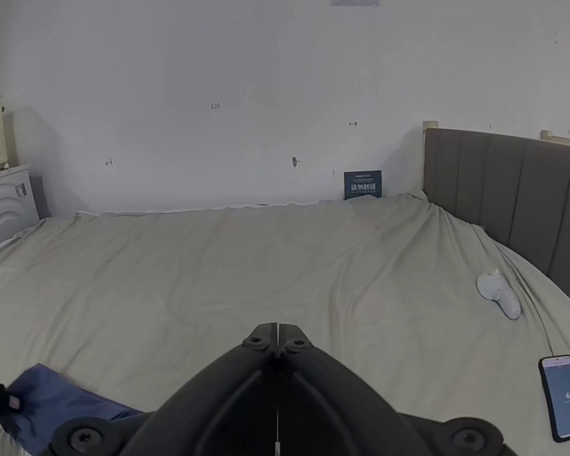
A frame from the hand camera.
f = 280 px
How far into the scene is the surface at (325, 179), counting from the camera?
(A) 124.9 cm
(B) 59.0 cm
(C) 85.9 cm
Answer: (A) 124.9 cm
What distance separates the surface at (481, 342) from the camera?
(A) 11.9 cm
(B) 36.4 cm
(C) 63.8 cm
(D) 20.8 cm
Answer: (B) 36.4 cm
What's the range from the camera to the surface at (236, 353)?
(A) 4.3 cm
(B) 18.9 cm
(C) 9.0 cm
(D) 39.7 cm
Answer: (C) 9.0 cm
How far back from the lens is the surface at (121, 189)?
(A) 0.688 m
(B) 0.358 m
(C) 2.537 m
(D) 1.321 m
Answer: (D) 1.321 m
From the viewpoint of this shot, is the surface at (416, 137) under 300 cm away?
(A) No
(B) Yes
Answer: (B) Yes
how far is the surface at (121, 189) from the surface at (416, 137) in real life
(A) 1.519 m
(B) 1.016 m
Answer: (A) 1.519 m
